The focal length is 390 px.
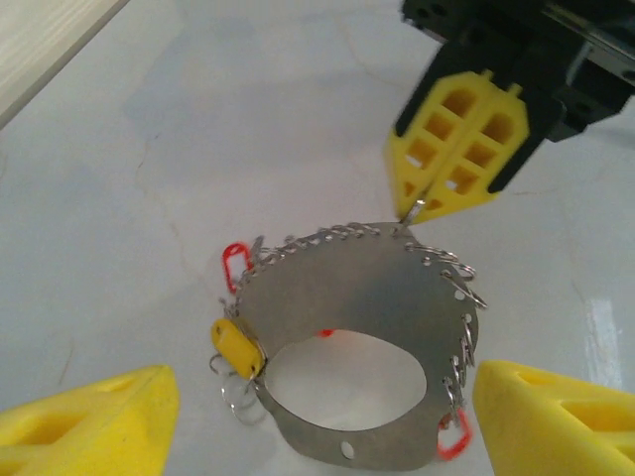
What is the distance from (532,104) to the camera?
0.139m

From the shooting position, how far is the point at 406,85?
1.278 ft

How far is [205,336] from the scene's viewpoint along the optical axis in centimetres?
27.8

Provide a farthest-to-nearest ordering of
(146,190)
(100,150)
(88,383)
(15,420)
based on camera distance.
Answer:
(100,150) → (146,190) → (88,383) → (15,420)

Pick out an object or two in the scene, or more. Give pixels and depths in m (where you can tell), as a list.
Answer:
- yellow key [236,344]: 0.248 m
- keyring [427,255]

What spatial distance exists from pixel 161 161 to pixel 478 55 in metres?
0.330

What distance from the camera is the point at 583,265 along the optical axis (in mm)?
259

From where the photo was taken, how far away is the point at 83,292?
317mm

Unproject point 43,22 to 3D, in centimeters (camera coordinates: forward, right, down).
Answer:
(53.6, -38.1, -29.8)

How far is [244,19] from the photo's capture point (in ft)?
1.706

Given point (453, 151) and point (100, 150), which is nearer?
point (453, 151)

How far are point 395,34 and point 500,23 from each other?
343 millimetres

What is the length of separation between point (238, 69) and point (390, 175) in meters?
0.361

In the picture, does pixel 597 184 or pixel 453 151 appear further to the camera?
pixel 597 184

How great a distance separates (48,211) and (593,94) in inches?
17.22

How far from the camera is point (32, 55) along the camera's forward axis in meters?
0.528

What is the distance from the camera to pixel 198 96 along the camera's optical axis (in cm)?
44.1

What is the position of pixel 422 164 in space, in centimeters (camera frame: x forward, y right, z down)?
(16.2, 4.3, -3.0)
